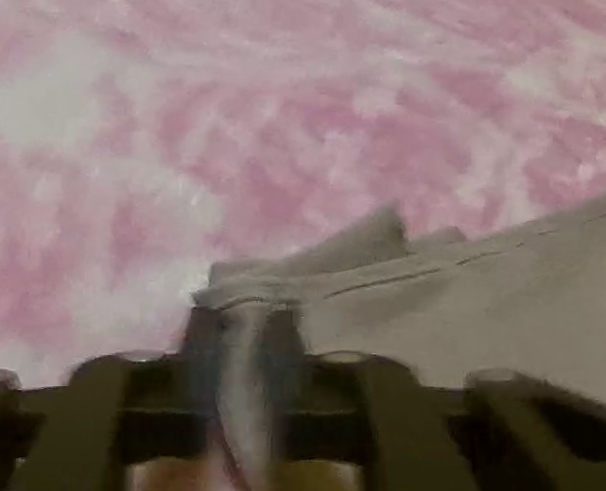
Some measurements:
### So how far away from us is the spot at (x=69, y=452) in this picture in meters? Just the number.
0.076

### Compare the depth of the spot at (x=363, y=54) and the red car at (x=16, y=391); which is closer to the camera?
no red car visible

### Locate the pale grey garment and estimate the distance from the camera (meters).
(x=568, y=311), 0.212 meters

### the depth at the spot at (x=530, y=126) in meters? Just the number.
0.288

